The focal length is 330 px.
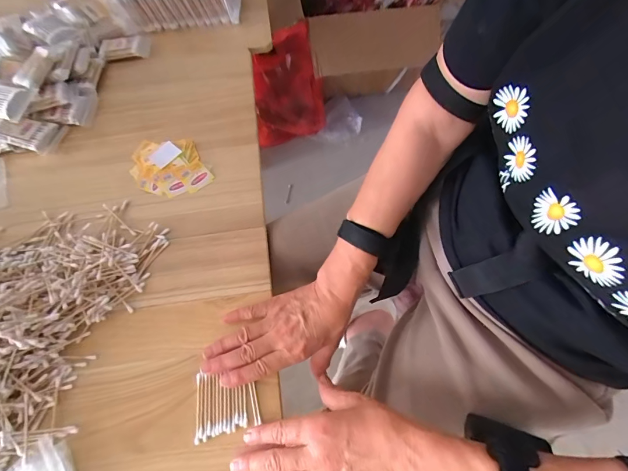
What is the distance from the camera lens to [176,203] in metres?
0.493

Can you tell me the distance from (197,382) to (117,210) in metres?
0.274

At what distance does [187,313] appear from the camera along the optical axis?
0.422m

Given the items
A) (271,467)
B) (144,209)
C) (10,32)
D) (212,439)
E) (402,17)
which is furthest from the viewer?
(402,17)

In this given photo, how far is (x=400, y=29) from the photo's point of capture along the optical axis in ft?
3.357

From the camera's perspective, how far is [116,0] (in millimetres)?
629

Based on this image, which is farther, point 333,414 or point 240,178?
point 240,178

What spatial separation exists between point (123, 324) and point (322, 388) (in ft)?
0.850

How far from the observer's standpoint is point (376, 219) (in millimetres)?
358

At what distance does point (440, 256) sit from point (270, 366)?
23.1cm

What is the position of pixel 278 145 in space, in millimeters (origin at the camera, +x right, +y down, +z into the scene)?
(-124, -311, 1152)

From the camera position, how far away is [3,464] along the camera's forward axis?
0.351m

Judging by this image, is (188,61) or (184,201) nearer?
(184,201)

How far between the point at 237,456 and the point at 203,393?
0.075 m

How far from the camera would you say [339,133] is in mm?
1173

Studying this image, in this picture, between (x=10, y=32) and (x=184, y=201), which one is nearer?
(x=184, y=201)

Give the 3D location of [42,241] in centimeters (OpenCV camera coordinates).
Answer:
(-38.1, 0.8, 46.8)

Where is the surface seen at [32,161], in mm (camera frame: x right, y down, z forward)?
(-449, -118, 531)

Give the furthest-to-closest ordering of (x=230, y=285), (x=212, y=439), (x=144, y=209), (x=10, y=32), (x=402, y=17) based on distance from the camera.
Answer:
(x=402, y=17) > (x=10, y=32) > (x=144, y=209) > (x=230, y=285) > (x=212, y=439)

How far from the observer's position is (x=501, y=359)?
1.150 ft

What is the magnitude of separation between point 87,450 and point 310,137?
1036 millimetres

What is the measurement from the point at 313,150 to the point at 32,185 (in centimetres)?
78.9

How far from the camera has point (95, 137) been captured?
555 mm
